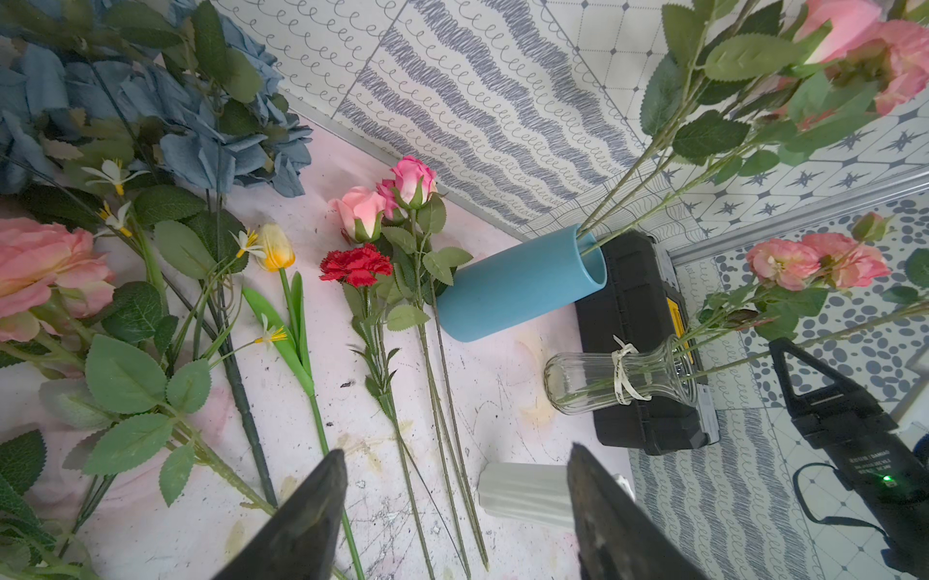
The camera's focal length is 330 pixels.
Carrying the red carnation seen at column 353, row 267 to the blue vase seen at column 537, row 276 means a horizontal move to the right in the frame.
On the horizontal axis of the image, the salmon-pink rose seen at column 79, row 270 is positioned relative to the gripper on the left.
